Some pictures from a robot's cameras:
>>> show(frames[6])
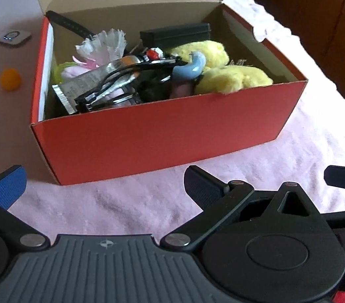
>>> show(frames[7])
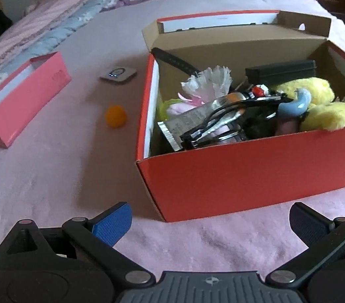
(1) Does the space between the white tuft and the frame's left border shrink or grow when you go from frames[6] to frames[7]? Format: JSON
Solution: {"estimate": "grow"}
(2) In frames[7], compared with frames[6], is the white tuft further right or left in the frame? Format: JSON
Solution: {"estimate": "right"}
